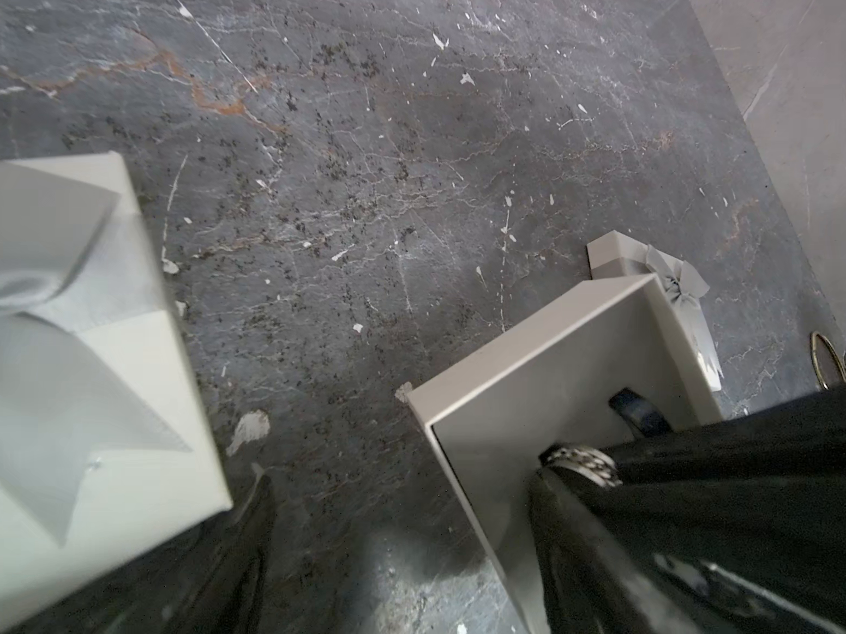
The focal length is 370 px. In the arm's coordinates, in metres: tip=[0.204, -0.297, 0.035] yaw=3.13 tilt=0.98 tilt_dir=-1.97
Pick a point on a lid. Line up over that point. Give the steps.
Lid: at (22, 348)
Spot straight below the gripper: (365, 493)
Gap right in the picture ≈ -0.079 m
Gap up in the picture ≈ 0.025 m
Picture right, in the arm's axes = (cos(yaw), sin(yaw)) = (cos(3.13), sin(3.13)) = (-1.000, 0.012)
Picture up, in the arm's axes = (-sin(yaw), cos(yaw)) = (-0.012, -1.000)
Move = gap right · picture right + gap up · picture up = -0.079 · (-1.000, 0.012) + 0.025 · (-0.012, -1.000) = (0.079, -0.026) m
New position = tip + move = (0.204, -0.297) + (0.079, -0.026) = (0.283, -0.323) m
Distance to move = √(0.079² + (-0.026)²) = 0.083 m
Lined up already (within 0.02 m)? 0.083 ≥ 0.02, so no
